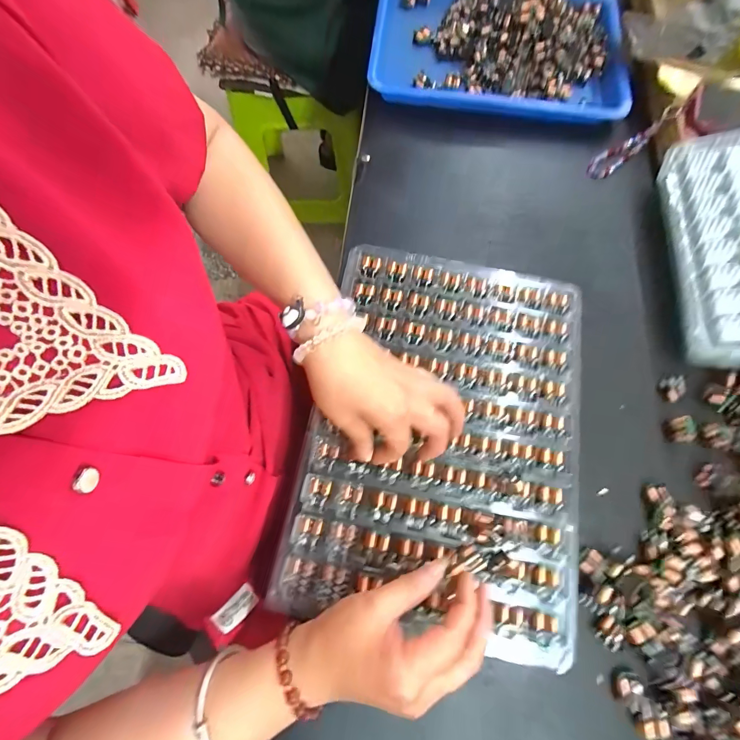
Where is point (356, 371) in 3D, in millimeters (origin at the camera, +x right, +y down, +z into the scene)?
(-10, 1, 253)

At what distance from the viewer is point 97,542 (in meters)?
0.170

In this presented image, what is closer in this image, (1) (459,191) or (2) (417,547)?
(2) (417,547)

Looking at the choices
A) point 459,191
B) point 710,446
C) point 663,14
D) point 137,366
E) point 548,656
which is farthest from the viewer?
point 663,14

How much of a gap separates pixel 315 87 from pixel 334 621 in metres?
0.937

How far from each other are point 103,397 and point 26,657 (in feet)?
0.350

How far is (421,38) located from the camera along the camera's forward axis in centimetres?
51.0

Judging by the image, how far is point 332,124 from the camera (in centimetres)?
87.2

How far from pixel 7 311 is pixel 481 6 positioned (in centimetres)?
65.7

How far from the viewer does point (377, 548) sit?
29.4cm

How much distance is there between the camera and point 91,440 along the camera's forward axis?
16.8 cm

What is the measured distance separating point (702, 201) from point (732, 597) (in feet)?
1.234

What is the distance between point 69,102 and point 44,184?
0.036 meters

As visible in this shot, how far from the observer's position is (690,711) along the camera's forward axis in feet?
0.907

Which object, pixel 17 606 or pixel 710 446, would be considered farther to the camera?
pixel 710 446

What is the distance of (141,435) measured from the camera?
0.184 meters

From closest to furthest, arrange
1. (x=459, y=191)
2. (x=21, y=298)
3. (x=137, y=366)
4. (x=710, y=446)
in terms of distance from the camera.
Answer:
(x=21, y=298)
(x=137, y=366)
(x=710, y=446)
(x=459, y=191)

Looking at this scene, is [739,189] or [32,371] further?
[739,189]

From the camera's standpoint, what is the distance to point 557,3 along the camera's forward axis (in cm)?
47.0

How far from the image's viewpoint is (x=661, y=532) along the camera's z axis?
1.054 feet

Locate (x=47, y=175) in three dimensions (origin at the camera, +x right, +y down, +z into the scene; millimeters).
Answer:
(-129, -78, 145)

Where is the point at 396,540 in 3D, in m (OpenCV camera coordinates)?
(0.022, 0.140, 0.298)

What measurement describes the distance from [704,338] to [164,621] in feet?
1.808
